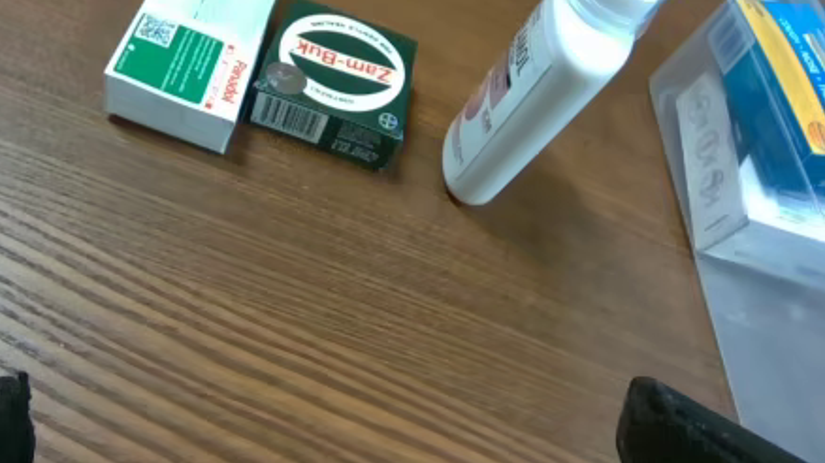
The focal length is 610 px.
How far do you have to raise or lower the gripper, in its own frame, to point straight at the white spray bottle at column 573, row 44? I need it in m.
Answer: Move 0.028 m up.
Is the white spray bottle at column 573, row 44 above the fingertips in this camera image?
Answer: Yes.
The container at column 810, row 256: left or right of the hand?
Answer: The container at column 810, row 256? right.
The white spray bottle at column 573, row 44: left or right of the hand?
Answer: The white spray bottle at column 573, row 44? right.
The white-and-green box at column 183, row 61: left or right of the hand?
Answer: The white-and-green box at column 183, row 61? left.
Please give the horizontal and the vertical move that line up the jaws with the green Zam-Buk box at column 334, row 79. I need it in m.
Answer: Shift it 0.003 m right and 0.002 m up.
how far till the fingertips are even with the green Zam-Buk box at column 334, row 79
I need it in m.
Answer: Approx. 0.181 m.
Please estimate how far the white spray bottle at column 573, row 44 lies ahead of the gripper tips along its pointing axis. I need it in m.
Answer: 0.131 m ahead.
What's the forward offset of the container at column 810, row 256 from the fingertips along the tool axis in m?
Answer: The container at column 810, row 256 is 0.131 m ahead.
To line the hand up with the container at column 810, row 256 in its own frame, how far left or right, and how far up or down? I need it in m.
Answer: Go 0.189 m right and 0.054 m down.
